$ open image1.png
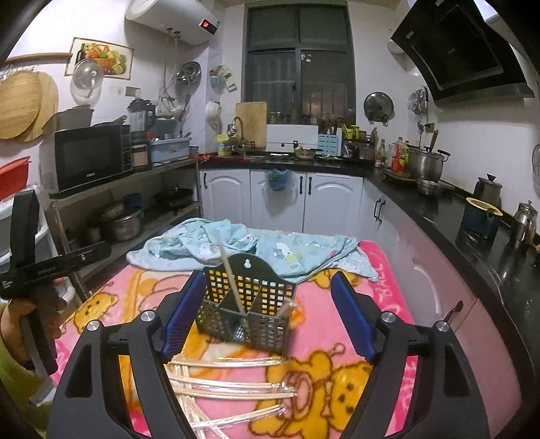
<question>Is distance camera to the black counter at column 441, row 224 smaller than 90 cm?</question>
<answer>Yes.</answer>
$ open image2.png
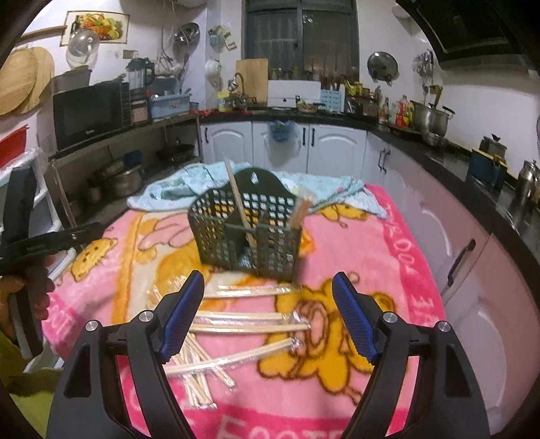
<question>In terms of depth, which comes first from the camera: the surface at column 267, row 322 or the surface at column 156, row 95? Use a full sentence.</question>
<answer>Of the two, the surface at column 267, row 322 and the surface at column 156, row 95, the one nearest the camera is the surface at column 267, row 322.</answer>
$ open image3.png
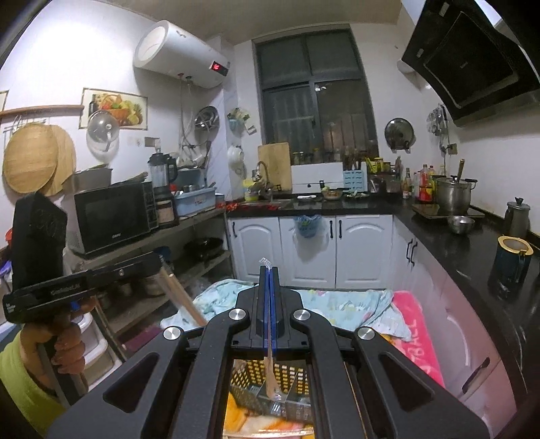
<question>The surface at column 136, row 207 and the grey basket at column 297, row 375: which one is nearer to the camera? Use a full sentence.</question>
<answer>Of the surface at column 136, row 207 and the grey basket at column 297, row 375, the one in front from the camera's view is the grey basket at column 297, row 375.</answer>
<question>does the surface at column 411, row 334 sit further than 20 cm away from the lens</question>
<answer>Yes.</answer>
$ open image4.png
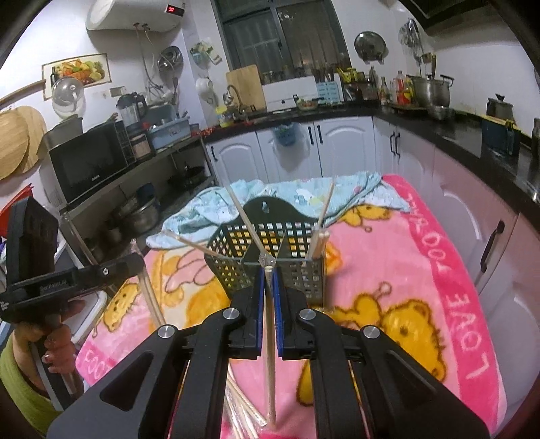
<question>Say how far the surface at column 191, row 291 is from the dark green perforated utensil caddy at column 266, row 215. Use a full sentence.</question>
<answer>As the crow flies, the surface at column 191, row 291 to the dark green perforated utensil caddy at column 266, row 215 is 23.3 cm.</answer>
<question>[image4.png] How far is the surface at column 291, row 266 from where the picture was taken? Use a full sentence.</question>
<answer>From the lens, the surface at column 291, row 266 is about 26.8 cm away.</answer>
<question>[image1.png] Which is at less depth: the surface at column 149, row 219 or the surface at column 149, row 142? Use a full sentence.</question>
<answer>Of the surface at column 149, row 219 and the surface at column 149, row 142, the lower depth value goes to the surface at column 149, row 142.</answer>
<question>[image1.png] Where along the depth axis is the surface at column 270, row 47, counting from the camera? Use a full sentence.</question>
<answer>The z-distance from the camera to the surface at column 270, row 47 is 165.3 cm.</answer>
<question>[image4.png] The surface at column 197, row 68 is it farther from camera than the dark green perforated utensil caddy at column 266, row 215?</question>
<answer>Yes.</answer>
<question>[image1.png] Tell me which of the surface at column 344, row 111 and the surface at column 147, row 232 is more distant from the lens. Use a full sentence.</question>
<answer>Between the surface at column 344, row 111 and the surface at column 147, row 232, the object deeper in the scene is the surface at column 344, row 111.</answer>
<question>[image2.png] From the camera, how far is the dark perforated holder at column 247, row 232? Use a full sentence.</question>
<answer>The distance between the lens and the dark perforated holder at column 247, row 232 is 29.8 cm.</answer>
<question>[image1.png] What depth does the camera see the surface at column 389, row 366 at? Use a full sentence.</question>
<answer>The distance between the camera and the surface at column 389, row 366 comes out to 4.9 cm.</answer>
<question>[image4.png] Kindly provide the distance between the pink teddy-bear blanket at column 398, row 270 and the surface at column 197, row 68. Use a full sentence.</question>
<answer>As the crow flies, the pink teddy-bear blanket at column 398, row 270 to the surface at column 197, row 68 is 213.6 cm.</answer>
